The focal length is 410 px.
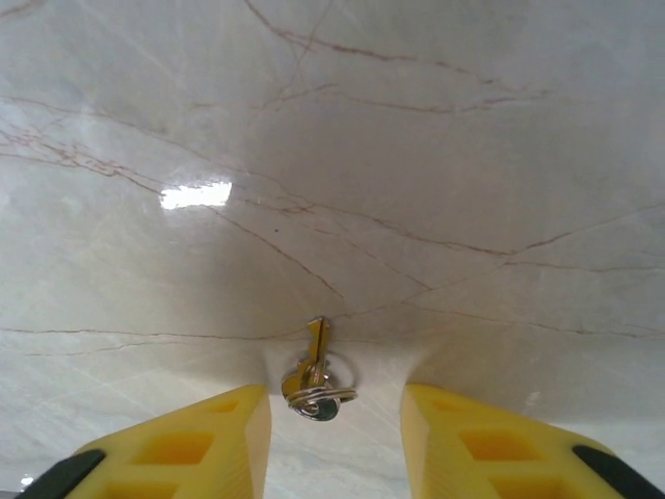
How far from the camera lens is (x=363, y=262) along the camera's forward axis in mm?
71

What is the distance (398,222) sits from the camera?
66mm

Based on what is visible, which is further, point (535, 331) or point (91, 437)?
point (91, 437)

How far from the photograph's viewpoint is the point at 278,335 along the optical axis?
85 mm

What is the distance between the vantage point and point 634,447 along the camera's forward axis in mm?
90

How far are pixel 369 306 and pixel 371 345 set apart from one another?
1.1cm

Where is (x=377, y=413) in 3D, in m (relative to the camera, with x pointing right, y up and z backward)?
(0.012, -0.038, -0.096)

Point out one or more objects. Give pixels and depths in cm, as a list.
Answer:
- key (316, 353): 8.4 cm

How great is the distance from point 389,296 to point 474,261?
1.6 cm

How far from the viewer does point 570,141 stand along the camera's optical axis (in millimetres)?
54

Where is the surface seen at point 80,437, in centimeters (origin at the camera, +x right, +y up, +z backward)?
(-7.7, -5.8, -12.7)

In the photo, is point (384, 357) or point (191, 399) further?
point (191, 399)

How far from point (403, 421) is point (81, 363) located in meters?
0.081

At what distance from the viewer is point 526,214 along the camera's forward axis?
0.062 metres

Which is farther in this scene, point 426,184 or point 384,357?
point 384,357

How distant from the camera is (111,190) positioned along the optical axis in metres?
0.070

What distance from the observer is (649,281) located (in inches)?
2.56
